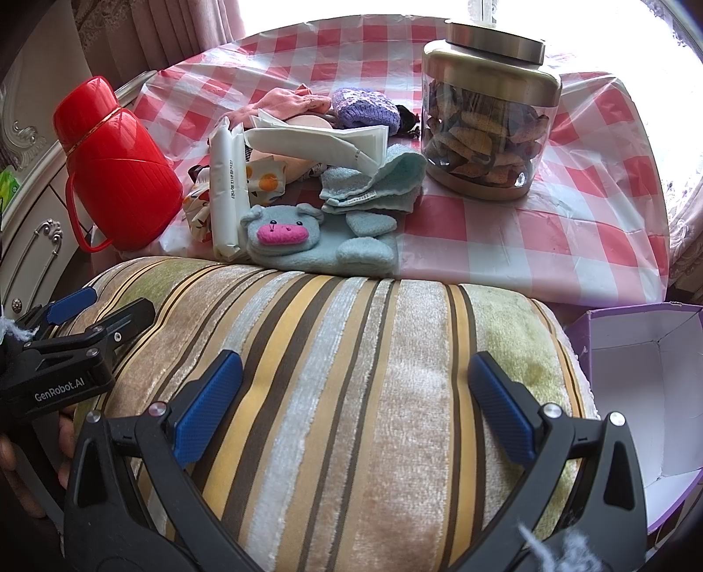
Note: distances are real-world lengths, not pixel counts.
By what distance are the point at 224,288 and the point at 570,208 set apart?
342 mm

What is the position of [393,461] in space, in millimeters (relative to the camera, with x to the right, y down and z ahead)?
(13, 62, 74)

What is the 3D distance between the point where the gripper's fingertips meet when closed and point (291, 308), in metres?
0.040

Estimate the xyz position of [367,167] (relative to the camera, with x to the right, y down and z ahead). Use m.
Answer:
(0.010, -0.090, 0.216)

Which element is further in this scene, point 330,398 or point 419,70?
point 419,70

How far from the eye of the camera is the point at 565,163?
0.274 m

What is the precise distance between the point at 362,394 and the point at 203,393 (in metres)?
0.059

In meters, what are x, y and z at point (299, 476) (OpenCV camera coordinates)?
(-0.019, 0.067, 0.070)

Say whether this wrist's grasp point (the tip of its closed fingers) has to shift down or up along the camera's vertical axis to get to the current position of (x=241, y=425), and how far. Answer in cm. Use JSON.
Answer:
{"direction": "down", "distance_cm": 2.2}

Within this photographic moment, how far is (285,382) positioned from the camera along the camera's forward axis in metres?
0.103

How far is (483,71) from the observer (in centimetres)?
14.3

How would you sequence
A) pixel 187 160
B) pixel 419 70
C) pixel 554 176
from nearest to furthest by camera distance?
pixel 554 176 → pixel 187 160 → pixel 419 70

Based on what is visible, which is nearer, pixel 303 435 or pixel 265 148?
pixel 303 435

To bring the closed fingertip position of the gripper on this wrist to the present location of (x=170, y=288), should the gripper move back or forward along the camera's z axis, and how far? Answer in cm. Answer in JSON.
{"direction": "forward", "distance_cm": 2.2}

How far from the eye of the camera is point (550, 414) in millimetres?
60

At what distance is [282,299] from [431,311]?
0.078m

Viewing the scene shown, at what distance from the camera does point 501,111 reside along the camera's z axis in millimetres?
170

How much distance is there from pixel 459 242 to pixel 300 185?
171 millimetres

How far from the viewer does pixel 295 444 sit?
81 millimetres

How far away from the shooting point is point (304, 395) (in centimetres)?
9.8

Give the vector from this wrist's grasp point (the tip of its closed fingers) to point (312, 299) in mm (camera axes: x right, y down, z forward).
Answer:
(-24, -23, 13)

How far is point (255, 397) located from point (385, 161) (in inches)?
7.76

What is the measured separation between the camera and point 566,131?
10.94 inches

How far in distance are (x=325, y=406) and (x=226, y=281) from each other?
10.5cm

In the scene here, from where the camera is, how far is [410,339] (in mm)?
117

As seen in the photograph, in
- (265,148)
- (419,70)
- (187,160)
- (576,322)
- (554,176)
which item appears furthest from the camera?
(419,70)

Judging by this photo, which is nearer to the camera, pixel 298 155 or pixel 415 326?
pixel 415 326
